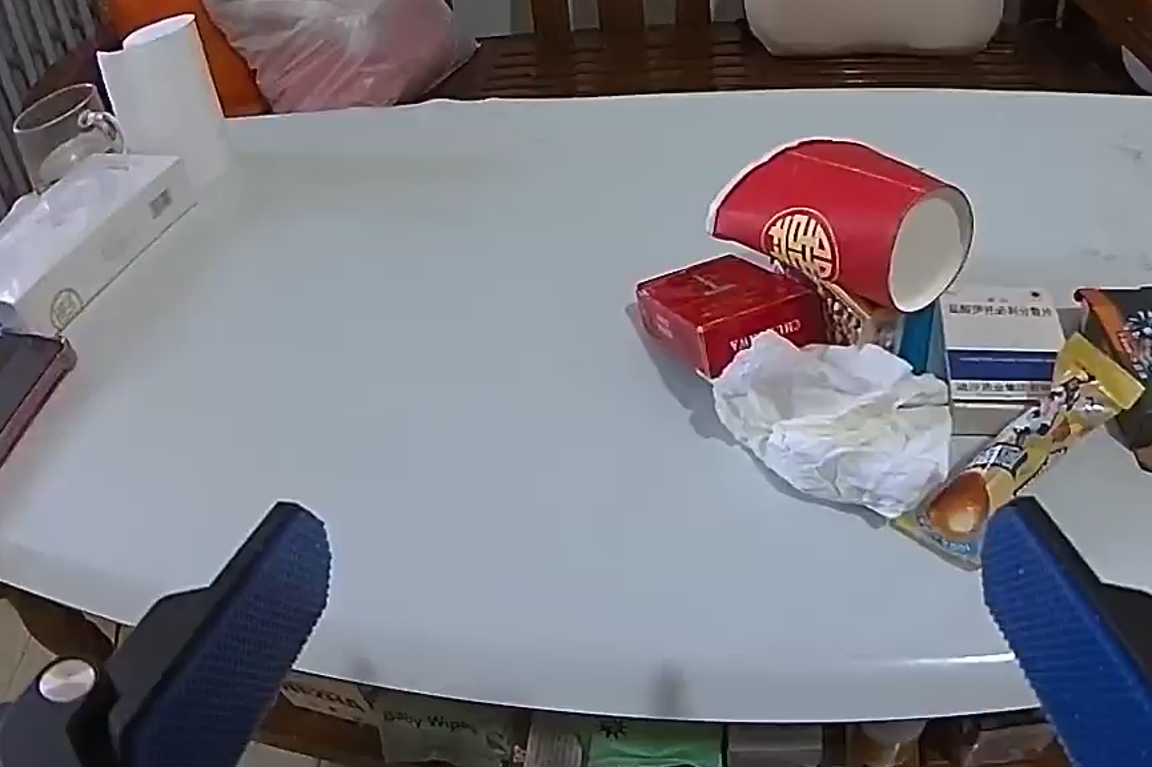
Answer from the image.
Input: Judging by the image, how wide do you think the white tissue at (843,422) is? Roughly is fine.
Output: My estimate is 6 centimetres.
Input: how long is the thing, the white tissue at (843,422)
Roughly is fine.
Output: I'd guess 10 centimetres.
Input: Which object, the yellow wrapper at (1087,392) or the red cigarette pack at (710,308), has more distance to the camera?
Output: Looks like the red cigarette pack.
Input: distance from camera to the white tissue at (843,422)? Roughly is fine.
Output: The depth is 30 centimetres.
